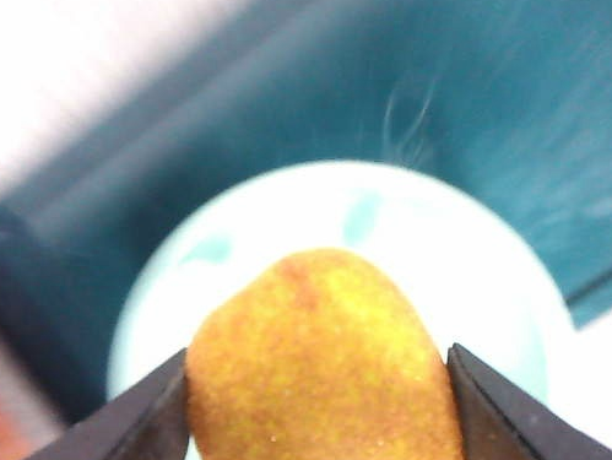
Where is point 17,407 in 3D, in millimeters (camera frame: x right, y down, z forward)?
(-109, 68, 216)

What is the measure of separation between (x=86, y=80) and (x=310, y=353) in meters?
0.155

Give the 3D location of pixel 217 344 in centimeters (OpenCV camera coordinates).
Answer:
(-1.7, 2.3, 11.1)

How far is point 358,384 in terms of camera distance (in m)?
0.107

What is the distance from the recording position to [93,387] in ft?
0.713

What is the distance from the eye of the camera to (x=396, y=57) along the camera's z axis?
0.198 meters

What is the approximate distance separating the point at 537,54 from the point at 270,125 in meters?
0.097

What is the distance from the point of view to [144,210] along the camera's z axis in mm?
213

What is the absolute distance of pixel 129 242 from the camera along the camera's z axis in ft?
0.702

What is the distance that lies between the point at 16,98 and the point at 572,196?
20.9 centimetres

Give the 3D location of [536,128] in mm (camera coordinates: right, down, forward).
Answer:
(82, -36, 195)

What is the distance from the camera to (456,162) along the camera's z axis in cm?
20.0

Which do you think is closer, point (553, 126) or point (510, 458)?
point (510, 458)

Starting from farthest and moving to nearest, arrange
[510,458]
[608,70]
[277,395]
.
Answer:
[608,70] > [277,395] > [510,458]

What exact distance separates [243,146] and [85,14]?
0.250ft

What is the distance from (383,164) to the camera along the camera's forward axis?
203mm

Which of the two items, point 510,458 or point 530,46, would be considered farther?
point 530,46

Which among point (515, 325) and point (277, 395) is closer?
point (277, 395)

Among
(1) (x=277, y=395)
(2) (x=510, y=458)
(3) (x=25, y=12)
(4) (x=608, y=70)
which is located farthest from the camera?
(3) (x=25, y=12)

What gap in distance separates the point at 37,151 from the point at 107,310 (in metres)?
0.066

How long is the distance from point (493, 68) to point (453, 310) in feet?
0.290

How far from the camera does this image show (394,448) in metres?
0.105

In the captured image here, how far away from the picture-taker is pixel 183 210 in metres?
0.212
